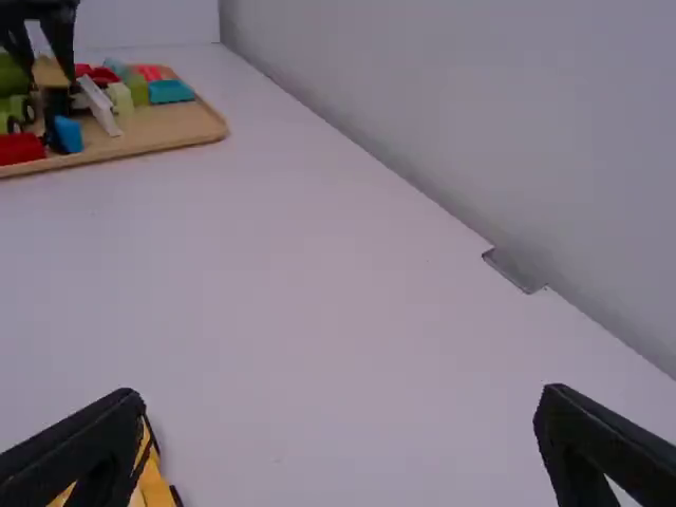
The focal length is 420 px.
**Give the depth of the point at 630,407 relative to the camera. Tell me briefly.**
32.2 cm or so.

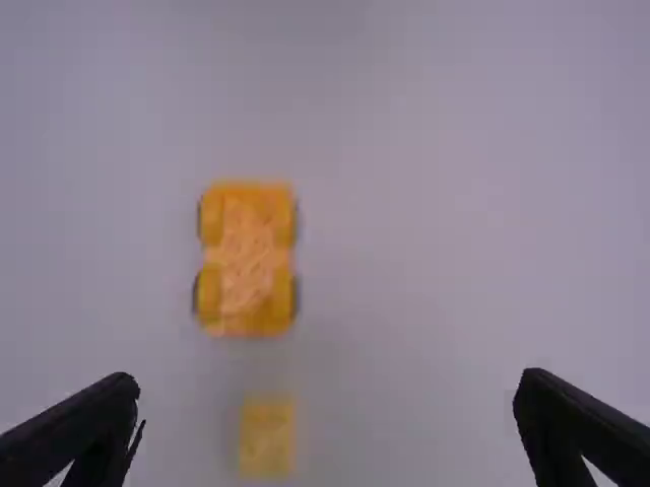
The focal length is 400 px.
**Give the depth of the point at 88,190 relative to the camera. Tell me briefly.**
25.5 cm or so.

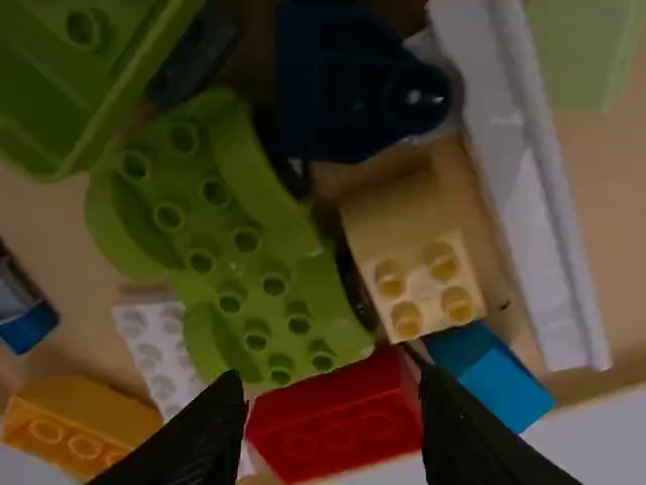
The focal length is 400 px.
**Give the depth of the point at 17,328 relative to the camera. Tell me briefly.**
14.6 cm or so.

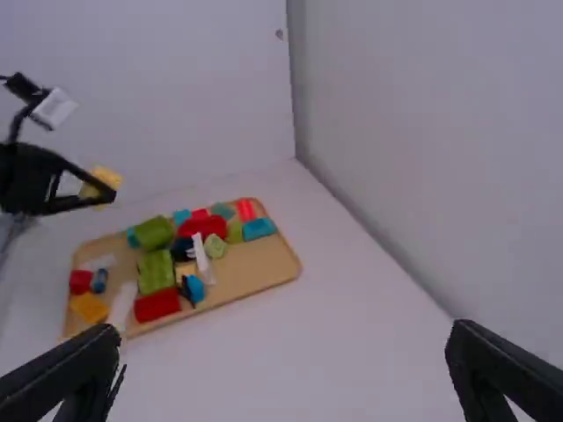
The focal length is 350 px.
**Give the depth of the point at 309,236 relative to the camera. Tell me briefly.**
66.0 cm or so.

